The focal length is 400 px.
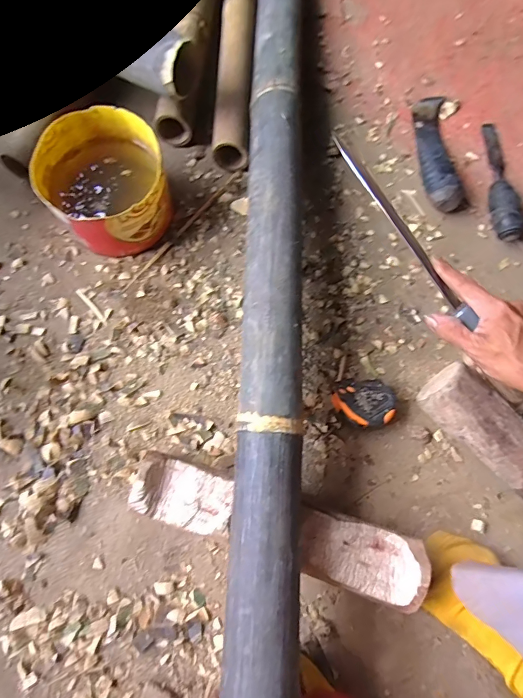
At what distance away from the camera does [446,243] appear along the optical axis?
55.8 cm

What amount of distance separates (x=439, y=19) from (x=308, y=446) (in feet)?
2.353

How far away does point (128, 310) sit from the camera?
1.704ft

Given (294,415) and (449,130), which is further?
(449,130)

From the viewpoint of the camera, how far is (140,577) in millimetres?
444

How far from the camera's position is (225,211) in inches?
21.92

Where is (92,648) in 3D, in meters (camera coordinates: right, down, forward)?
(-0.178, 0.316, 0.421)

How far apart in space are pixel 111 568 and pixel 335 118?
26.59 inches

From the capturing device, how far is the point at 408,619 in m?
0.439

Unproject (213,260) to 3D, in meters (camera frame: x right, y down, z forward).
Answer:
(-0.066, -0.120, 0.543)

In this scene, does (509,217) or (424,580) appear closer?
(424,580)

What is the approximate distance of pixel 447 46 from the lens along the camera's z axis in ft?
2.106

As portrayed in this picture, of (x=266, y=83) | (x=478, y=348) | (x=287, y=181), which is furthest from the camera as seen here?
(x=266, y=83)

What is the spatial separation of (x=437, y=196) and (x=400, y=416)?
0.997 ft

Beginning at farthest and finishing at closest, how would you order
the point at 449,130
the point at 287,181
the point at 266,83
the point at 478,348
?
the point at 449,130 → the point at 266,83 → the point at 287,181 → the point at 478,348

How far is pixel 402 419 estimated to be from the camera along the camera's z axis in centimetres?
49.3

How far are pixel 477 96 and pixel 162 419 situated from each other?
663mm

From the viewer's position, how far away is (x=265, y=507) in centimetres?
36.1

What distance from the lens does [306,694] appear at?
15.18 inches

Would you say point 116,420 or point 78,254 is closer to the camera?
point 116,420

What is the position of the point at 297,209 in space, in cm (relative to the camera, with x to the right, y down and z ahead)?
(4.3, -16.5, 47.4)

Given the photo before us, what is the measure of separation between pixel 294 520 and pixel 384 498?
0.510 feet

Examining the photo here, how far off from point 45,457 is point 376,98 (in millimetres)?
681
